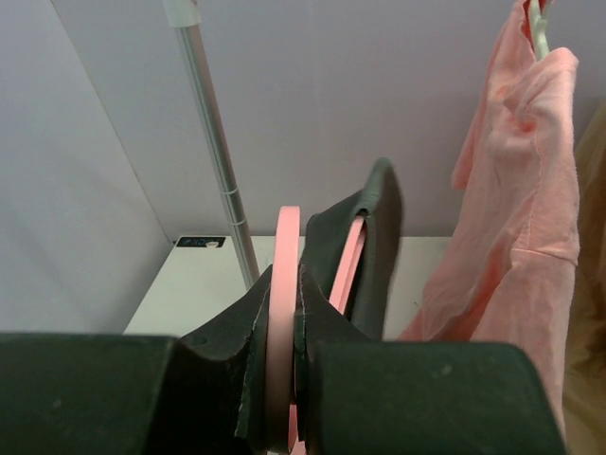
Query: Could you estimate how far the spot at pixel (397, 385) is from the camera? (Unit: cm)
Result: 3.2
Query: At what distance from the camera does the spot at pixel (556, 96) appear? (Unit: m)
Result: 0.222
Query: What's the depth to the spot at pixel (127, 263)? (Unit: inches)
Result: 28.2
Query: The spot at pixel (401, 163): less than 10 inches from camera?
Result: no
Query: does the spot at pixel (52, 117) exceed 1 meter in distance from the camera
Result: no
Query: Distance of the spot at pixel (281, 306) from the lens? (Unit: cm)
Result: 10.3
